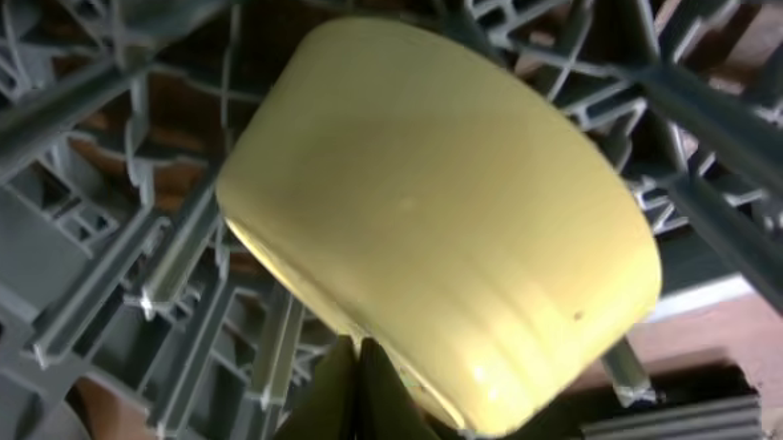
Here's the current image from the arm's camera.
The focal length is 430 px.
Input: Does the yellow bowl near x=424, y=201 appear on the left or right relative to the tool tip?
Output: Right.
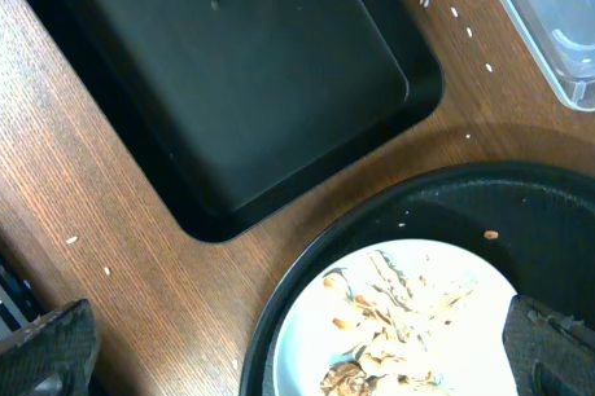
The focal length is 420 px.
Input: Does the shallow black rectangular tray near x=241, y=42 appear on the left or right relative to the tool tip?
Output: Left.
